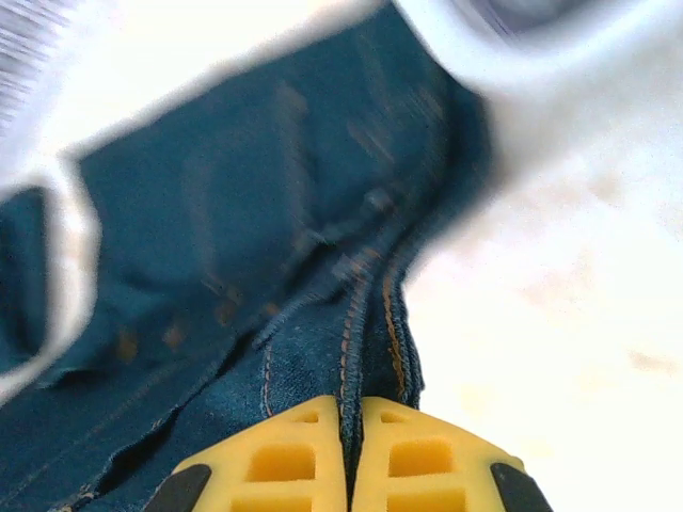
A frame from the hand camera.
Find the distance between pixel (80, 24) and the camera. (in mm) No need to be exact. Format: JSON
Answer: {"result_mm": 490}
Report the depth value at pixel (501, 330). (in mm) No need to be exact. Format: JSON
Answer: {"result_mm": 224}
whether pixel (609, 83) is farther from the viewer than pixel (27, 79)
Format: JSON
Answer: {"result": false}
From this vantage point, how far off is pixel (12, 160) (mm)? No need to be exact. Format: JSON
Answer: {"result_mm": 631}
How far is pixel (321, 464) from me, looking through this camera (mm)? No need to be exact. Format: JSON
Answer: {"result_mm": 64}
How far is pixel (501, 330) from pixel (321, 464) (mm)? No need to be exact. Format: JSON
Answer: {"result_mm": 183}
